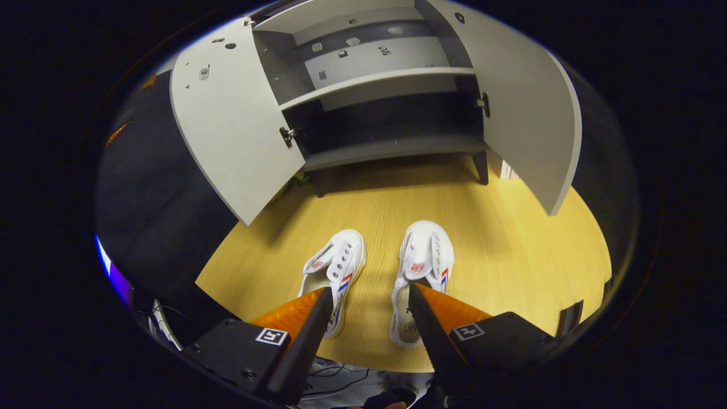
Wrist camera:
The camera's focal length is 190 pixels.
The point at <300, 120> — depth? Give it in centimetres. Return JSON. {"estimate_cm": 44.0}
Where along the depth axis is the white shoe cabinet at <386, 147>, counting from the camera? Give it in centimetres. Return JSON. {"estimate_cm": 40.0}
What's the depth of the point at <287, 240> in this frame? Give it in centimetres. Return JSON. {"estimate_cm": 42.4}
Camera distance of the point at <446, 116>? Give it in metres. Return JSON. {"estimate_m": 0.512}
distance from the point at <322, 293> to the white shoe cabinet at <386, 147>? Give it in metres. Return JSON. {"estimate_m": 0.370}
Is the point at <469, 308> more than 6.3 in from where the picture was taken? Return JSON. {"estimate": false}
